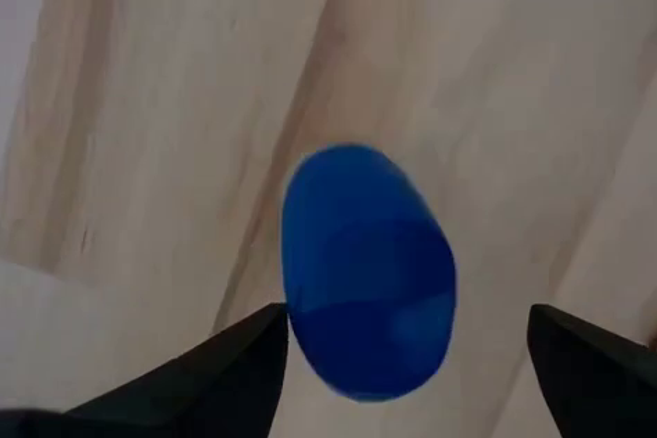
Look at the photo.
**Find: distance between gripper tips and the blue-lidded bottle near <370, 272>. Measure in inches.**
0.8 in

